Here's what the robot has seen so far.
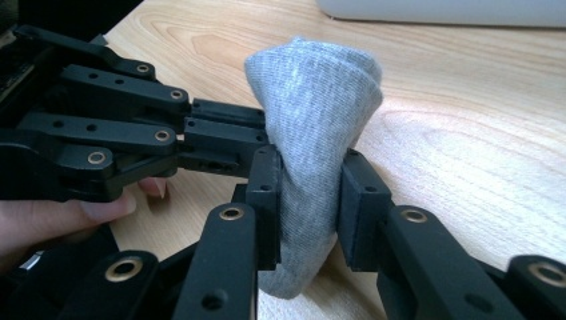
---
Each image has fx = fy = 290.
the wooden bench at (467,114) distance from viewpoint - 11.9 centimeters
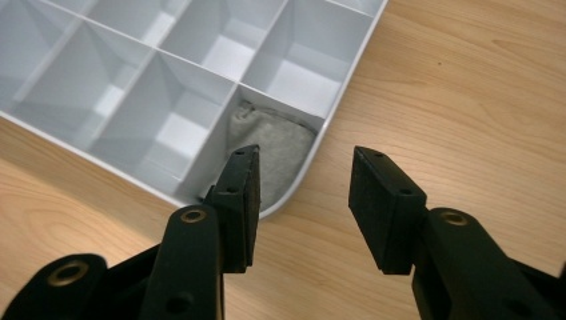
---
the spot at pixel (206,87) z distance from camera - 21.4 centimeters
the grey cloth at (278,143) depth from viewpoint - 19.9 centimeters
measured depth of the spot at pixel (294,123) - 19.8 centimeters
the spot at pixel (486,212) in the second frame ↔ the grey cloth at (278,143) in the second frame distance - 15.6 centimeters
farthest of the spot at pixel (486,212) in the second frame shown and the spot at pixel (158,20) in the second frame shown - the spot at pixel (158,20) in the second frame shown
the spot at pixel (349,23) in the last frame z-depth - 20.0 centimeters
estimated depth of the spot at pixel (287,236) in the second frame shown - 20.7 centimeters
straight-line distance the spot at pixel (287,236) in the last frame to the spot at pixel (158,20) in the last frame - 22.2 centimeters
